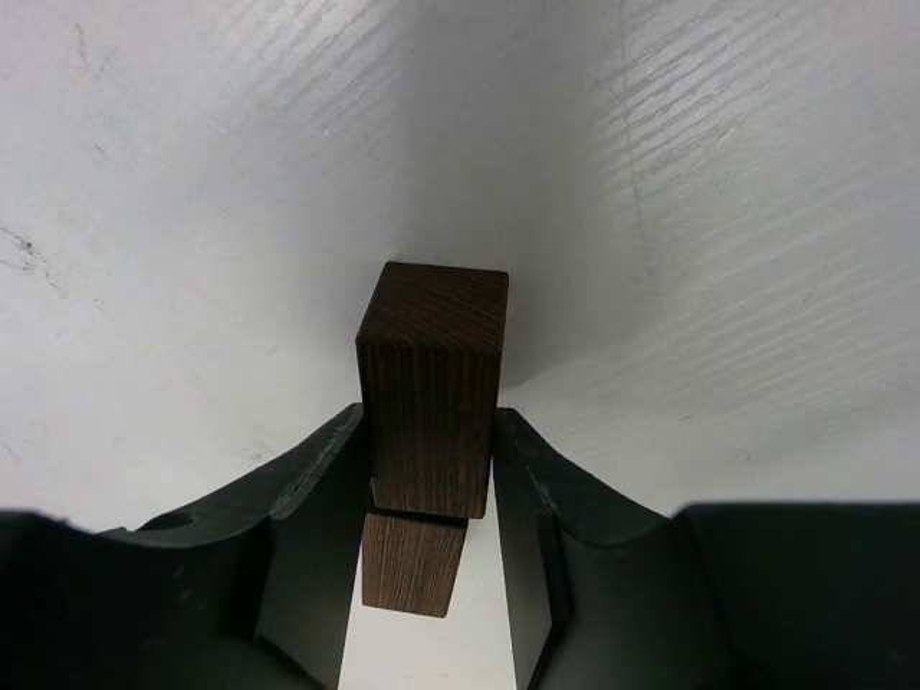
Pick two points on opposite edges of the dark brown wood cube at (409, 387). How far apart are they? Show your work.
Real span ~ 3.0 cm
Opposite edges: (361, 383), (495, 396)
Apparent span = sqrt((495 - 361)**2 + (396 - 383)**2) = 135 px
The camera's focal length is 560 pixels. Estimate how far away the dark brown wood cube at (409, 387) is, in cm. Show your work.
Distance = focal length * real span / apparent span = 560 * 3.0 / 135 = 12.4 cm
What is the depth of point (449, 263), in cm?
13.1
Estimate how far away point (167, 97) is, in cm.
11.2
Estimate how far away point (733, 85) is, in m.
0.100
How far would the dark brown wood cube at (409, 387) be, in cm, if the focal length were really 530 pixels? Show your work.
Distance = focal length * real span / apparent span = 530 * 3.0 / 135 = 11.8 cm
